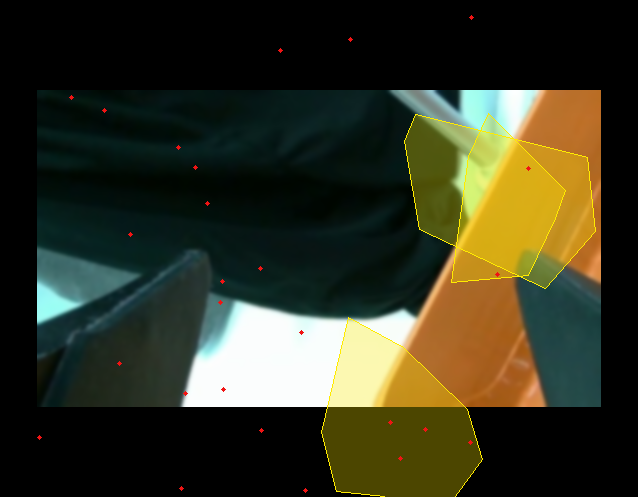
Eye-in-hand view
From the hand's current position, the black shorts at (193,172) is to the left.
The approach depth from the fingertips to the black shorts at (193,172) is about 169 millimeters.
